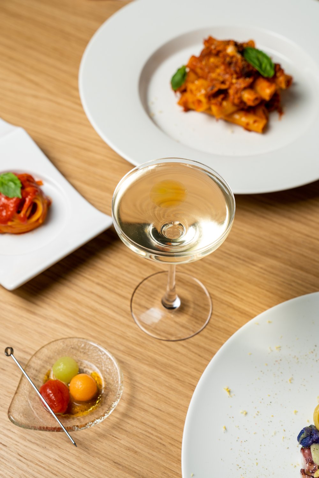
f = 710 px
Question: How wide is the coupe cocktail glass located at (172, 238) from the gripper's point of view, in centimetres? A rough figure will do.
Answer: 8

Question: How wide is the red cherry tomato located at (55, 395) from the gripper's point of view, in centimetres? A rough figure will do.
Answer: 2

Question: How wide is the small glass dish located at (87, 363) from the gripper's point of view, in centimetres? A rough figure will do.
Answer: 10

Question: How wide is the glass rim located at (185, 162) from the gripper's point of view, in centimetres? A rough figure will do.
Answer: 10

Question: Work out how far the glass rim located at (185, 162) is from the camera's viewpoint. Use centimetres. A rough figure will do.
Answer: 58

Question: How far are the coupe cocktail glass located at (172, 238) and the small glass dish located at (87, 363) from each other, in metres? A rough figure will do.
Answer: 0.13

